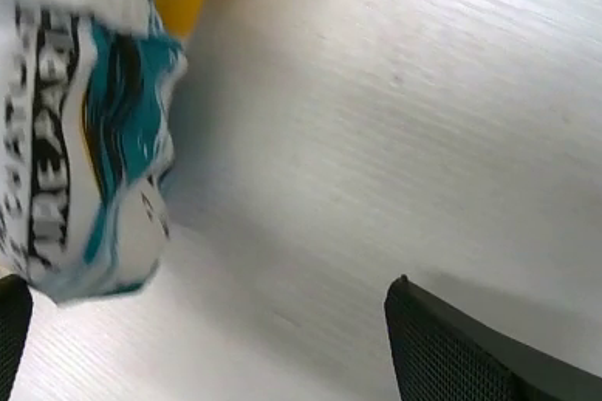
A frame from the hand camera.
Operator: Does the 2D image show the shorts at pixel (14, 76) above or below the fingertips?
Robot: above
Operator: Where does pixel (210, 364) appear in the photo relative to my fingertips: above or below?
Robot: below
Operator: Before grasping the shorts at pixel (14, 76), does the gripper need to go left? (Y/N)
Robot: Y
